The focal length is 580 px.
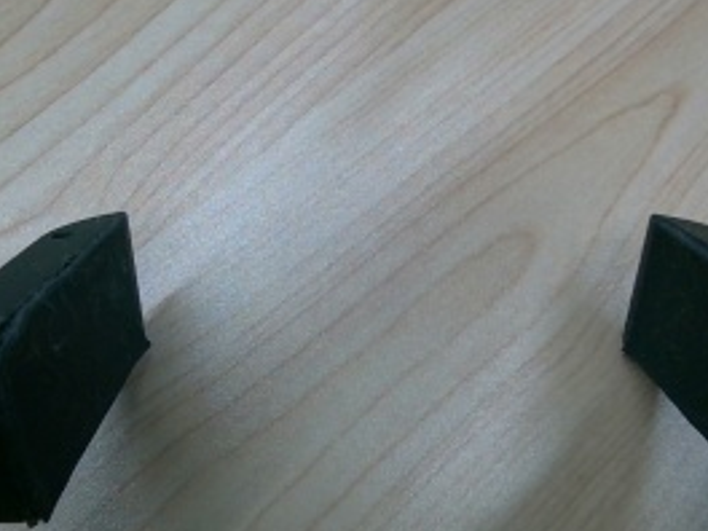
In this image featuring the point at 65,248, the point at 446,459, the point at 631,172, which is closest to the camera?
the point at 65,248

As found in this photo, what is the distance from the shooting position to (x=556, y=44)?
127mm

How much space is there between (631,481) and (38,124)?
12.7 cm

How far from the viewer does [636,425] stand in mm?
96

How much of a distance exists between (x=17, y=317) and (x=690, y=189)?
115 millimetres

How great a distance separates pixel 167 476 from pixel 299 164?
0.198 feet

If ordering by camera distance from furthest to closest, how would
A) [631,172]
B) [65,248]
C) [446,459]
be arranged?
[631,172]
[446,459]
[65,248]

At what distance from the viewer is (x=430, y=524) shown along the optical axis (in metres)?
0.090

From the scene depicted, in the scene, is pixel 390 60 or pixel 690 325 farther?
pixel 390 60

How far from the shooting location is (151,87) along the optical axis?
12.1cm

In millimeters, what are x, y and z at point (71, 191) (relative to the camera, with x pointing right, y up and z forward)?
(-54, 14, 111)

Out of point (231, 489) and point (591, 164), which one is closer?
point (231, 489)

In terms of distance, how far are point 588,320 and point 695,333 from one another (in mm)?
30

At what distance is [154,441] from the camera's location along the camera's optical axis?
0.307 feet

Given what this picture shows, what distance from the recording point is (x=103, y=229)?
76mm

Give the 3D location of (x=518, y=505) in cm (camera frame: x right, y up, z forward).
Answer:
(2.6, -3.8, 9.1)

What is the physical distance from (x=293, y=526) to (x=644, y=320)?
0.202ft

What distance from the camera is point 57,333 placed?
2.47 inches

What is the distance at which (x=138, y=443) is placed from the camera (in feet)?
0.306

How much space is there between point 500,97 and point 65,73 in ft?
0.299

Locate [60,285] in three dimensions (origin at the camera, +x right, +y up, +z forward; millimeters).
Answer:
(-33, -2, 64)

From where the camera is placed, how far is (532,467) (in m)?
0.093

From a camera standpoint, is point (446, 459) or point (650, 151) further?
point (650, 151)
